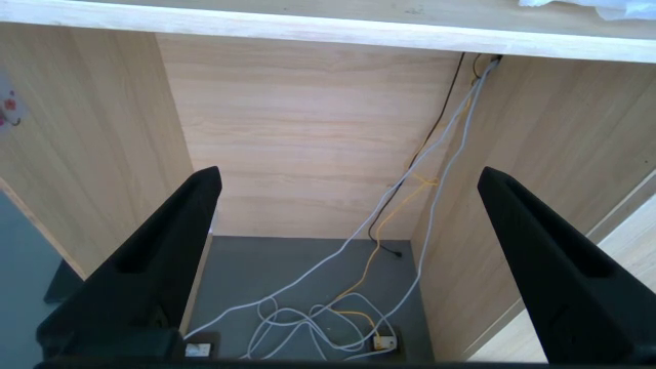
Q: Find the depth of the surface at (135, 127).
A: About 662 millimeters from the camera.
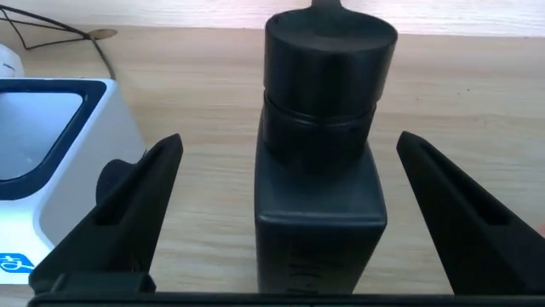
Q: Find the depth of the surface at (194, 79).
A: About 321 millimeters from the camera.
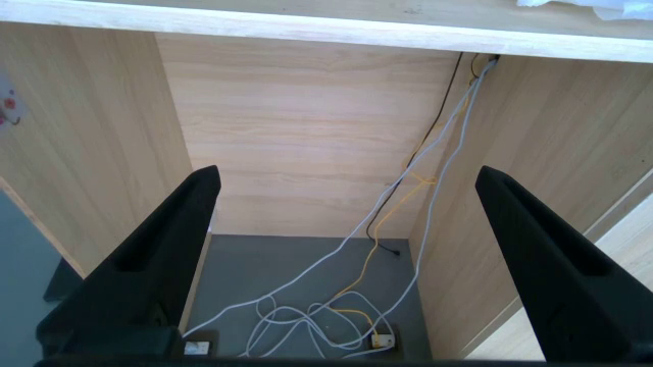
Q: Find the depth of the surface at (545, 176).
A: About 588 millimeters from the camera.
